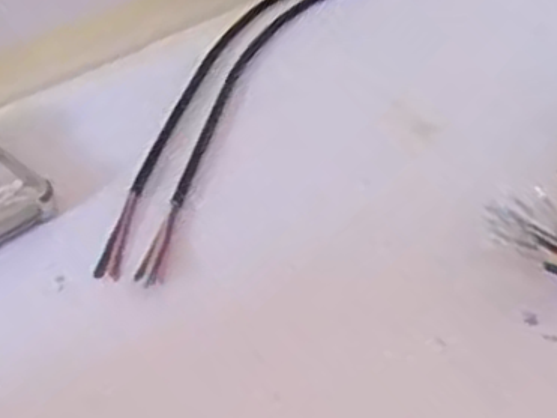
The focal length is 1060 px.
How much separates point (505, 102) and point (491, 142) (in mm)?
27

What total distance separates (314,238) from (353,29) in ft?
0.503

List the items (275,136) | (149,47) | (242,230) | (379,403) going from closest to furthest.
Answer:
(379,403) → (242,230) → (275,136) → (149,47)

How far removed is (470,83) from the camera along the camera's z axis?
0.521 metres

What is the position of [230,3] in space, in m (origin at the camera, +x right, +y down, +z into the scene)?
(-0.026, -0.110, 0.571)

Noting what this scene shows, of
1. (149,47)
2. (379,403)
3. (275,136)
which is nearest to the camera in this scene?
(379,403)

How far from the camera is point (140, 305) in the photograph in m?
0.417

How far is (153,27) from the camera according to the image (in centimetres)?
54.8

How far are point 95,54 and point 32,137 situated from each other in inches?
2.81

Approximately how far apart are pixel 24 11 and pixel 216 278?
174mm

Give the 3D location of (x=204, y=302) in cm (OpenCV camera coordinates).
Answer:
(-2.9, 3.7, 42.0)

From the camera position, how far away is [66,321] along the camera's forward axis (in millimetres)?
410

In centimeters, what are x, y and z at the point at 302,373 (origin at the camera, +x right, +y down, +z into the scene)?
(0.8, 6.1, 40.0)

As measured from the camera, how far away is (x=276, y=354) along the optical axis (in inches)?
15.95

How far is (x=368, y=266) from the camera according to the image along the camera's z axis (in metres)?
0.441

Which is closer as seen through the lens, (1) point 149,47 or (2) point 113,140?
(2) point 113,140

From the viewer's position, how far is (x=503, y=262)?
0.442 meters

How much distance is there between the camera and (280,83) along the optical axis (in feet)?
1.711

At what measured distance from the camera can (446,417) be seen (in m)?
0.392

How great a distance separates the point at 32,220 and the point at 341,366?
0.142 m

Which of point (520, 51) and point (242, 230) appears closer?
point (242, 230)

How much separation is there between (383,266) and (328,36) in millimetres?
159

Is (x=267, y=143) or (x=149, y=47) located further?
(x=149, y=47)
